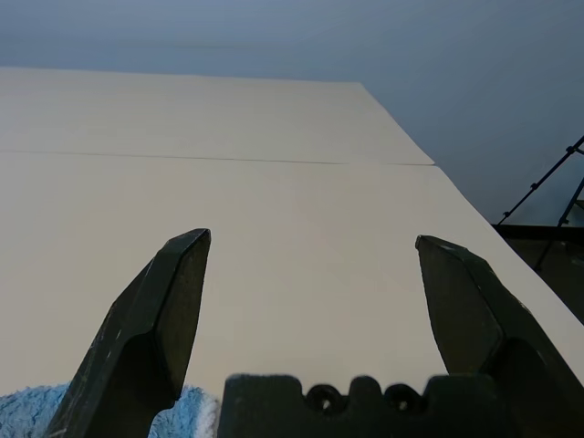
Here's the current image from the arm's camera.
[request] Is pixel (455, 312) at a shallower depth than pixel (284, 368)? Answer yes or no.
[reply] Yes.
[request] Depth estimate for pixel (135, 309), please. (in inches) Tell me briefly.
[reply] About 3.1 inches.
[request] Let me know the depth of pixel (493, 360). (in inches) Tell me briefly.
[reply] Looks like 3.1 inches.
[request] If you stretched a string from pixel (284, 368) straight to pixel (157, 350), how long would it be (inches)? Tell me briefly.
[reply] I get 5.9 inches.
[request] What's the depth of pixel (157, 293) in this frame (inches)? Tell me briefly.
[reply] 3.3 inches, roughly.
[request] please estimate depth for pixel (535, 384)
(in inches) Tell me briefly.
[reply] 2.8 inches from the camera.
